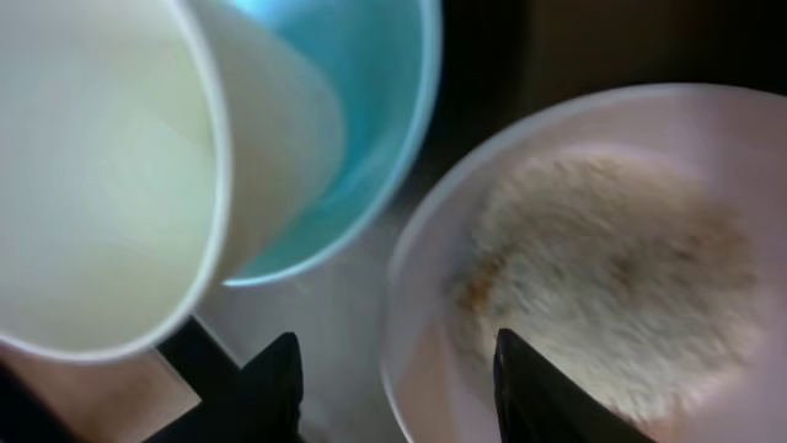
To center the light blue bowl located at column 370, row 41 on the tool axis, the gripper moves 0.3 inches to the left and 2.8 inches up.
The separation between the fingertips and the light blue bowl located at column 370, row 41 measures 3.9 inches.
